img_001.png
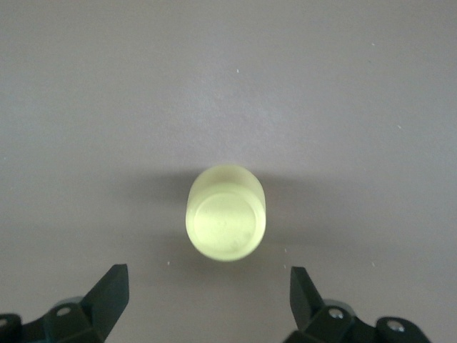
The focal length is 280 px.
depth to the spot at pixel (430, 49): 259 mm
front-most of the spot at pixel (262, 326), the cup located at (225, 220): the cup located at (225, 220)
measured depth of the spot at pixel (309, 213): 273 mm
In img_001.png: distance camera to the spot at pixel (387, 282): 276 mm
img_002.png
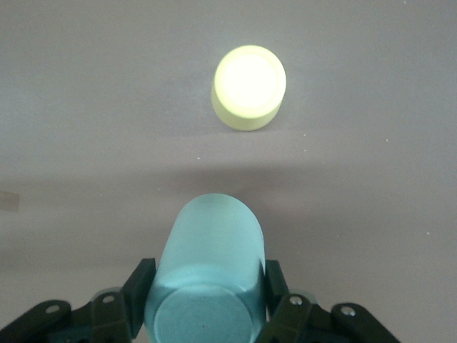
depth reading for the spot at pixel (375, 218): 310 mm
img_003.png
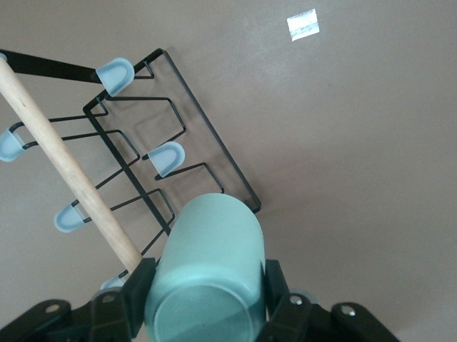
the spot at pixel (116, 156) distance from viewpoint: 366 mm
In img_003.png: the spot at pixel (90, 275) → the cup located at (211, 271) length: 391 mm
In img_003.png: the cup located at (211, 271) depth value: 119 mm
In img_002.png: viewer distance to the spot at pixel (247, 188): 310 mm
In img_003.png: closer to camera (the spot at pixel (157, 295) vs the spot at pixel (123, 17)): the spot at pixel (157, 295)
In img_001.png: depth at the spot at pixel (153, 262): 278 mm
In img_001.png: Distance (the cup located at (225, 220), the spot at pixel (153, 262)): 130 mm
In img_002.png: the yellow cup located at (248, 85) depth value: 214 mm
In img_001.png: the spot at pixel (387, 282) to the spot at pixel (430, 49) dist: 231 mm
